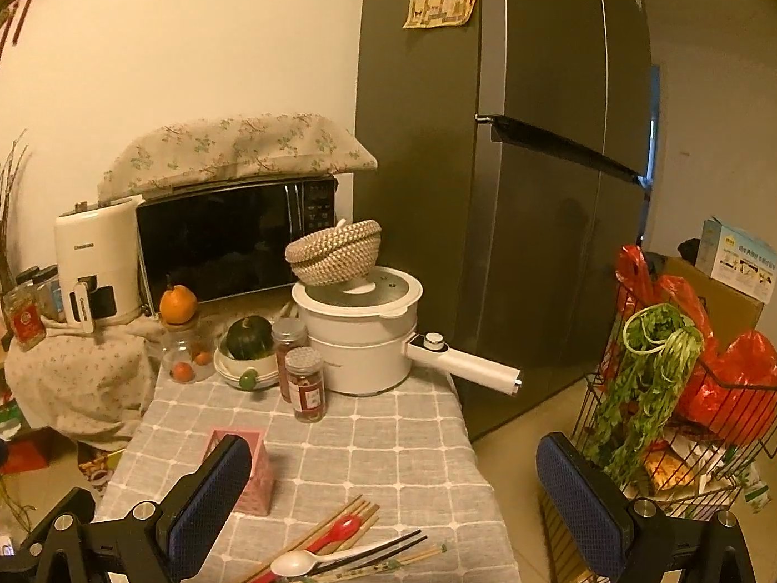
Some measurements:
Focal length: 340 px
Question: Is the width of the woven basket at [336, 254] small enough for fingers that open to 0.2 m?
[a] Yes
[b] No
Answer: [a]

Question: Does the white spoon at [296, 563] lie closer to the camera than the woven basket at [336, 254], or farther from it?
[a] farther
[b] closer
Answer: [b]

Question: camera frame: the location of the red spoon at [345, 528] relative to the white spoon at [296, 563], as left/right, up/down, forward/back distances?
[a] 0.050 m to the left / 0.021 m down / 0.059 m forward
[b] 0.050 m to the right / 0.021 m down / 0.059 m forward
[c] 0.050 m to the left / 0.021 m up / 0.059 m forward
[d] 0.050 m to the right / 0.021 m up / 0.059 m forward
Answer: [d]

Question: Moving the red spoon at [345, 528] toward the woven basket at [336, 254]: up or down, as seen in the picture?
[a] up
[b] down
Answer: [a]

